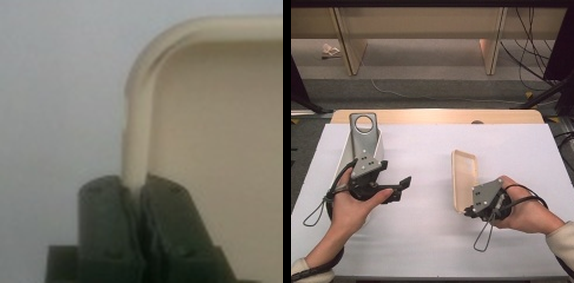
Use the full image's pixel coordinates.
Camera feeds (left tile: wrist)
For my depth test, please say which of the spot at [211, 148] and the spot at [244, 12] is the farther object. I think the spot at [244, 12].
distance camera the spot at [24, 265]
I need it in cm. It's roughly 16.1 cm from the lens.
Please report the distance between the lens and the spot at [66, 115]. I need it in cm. Somewhere near 18.4 cm.
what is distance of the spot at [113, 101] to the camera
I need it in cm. Depth: 19.2 cm.
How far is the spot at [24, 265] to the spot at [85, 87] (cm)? 6.9 cm
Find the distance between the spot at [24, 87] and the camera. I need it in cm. Estimated at 18.3 cm.
